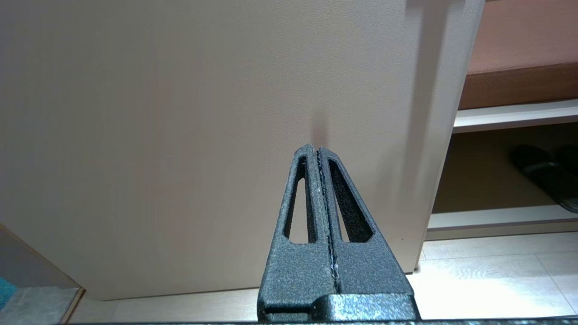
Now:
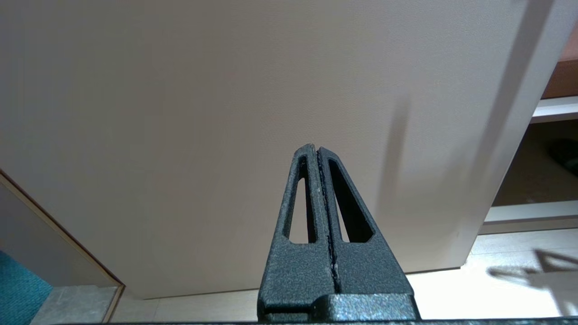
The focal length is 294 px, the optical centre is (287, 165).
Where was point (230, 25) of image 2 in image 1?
[136, 39]
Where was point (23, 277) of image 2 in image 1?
out of view
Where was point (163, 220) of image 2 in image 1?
[108, 224]
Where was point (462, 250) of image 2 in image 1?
[410, 256]
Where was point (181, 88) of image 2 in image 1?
[101, 98]
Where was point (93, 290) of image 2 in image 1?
[56, 291]
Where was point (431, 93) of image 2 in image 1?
[347, 103]
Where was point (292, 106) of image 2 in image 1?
[211, 116]
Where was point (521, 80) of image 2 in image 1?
[434, 90]
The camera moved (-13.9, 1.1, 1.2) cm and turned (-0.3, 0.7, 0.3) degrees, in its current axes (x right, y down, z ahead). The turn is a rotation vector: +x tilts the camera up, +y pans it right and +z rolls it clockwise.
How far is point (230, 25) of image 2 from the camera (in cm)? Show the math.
Same point in image 1: (136, 39)
Lens distortion: small
Without the rotation = (136, 39) rotated by (0.3, -0.7, -0.3) degrees = (130, 37)
Parallax in x = 130 - 230 = -100 px
Pixels from centre = 130 - 287 = -157 px
Depth = (focal length * move right - pixels from centre * move ahead) / parallax = (294 * (-13.9) - (-157) * 1.2) / (-100) = (-4086.6 - (-188.4)) / (-100) = -3898.2 / (-100) = 39.0 cm
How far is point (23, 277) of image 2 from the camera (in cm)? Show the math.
Same point in image 1: out of view, so can't triangulate
Estimated depth: about 101.3 cm
